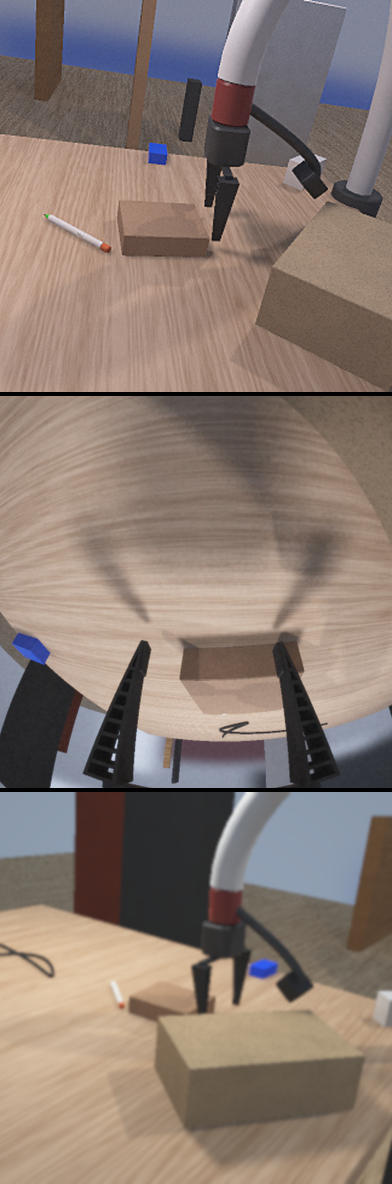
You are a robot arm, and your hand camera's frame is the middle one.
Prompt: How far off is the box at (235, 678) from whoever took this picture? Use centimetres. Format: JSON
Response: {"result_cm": 12.6}

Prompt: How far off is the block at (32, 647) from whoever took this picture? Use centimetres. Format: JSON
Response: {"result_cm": 18.5}

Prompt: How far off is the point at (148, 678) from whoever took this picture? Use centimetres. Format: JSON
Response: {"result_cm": 20.9}

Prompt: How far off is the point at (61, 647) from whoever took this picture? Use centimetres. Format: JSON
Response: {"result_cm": 19.7}

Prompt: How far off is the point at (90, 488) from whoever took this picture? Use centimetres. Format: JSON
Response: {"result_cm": 7.9}

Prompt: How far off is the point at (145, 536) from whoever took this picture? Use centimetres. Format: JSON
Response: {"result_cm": 9.4}

